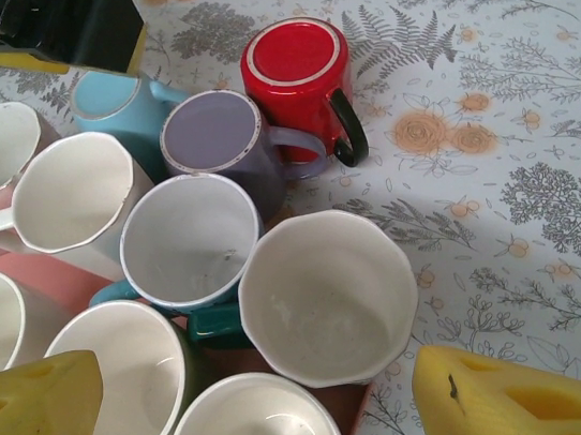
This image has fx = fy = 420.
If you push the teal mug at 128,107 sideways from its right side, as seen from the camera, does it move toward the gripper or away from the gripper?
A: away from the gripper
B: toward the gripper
A
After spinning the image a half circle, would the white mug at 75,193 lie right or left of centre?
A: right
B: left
A
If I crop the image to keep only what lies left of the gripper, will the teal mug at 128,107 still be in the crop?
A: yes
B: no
A
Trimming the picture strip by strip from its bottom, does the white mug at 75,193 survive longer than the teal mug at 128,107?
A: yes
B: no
B
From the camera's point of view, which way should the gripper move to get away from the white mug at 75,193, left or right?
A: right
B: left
A
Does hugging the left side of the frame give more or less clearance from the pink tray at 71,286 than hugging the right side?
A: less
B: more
A
